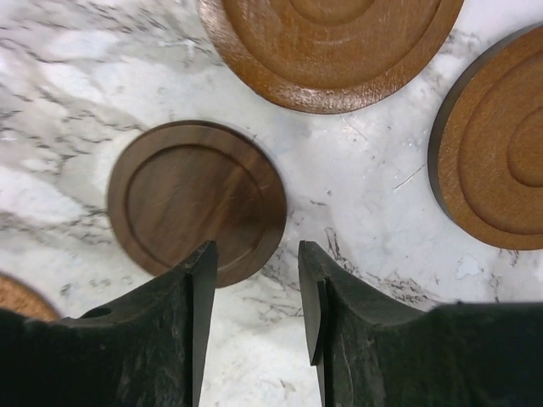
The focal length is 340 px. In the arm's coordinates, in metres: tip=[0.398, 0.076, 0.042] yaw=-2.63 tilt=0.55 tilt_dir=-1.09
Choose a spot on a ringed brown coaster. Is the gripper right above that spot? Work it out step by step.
Ringed brown coaster: pixel (191, 184)
Going straight down, the gripper lands at: (258, 226)
Offset right in the picture ≈ -0.032 m
Offset up in the picture ≈ 0.023 m
Picture right, in the arm's axes = (cos(yaw), sin(yaw)) = (cos(-2.63), sin(-2.63)) = (-0.872, -0.490)
Picture up, in the arm's axes = (-sin(yaw), cos(yaw)) = (0.490, -0.872)
Move = offset right · picture right + offset up · picture up = -0.032 · (-0.872, -0.490) + 0.023 · (0.490, -0.872) = (0.039, -0.004) m
New position = tip + move = (0.398, 0.076) + (0.039, -0.004) = (0.437, 0.072) m
Length of the move = √(0.039² + (-0.004)²) = 0.039 m
Lined up (within 0.02 m)? 0.039 ≥ 0.02, so no
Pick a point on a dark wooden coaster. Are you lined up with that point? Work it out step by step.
Dark wooden coaster: pixel (485, 148)
Going straight down, the gripper lands at: (258, 226)
Offset right in the picture ≈ 0.107 m
Offset up in the picture ≈ 0.040 m
Picture right, in the arm's axes = (cos(yaw), sin(yaw)) = (cos(-2.63), sin(-2.63)) = (-0.872, -0.490)
Picture up, in the arm's axes = (-sin(yaw), cos(yaw)) = (0.490, -0.872)
Move = offset right · picture right + offset up · picture up = 0.107 · (-0.872, -0.490) + 0.040 · (0.490, -0.872) = (-0.074, -0.087) m
New position = tip + move = (0.398, 0.076) + (-0.074, -0.087) = (0.324, -0.011) m
Length of the move = √((-0.074)² + (-0.087)²) = 0.114 m
Lined up (within 0.02 m)? 0.114 ≥ 0.02, so no
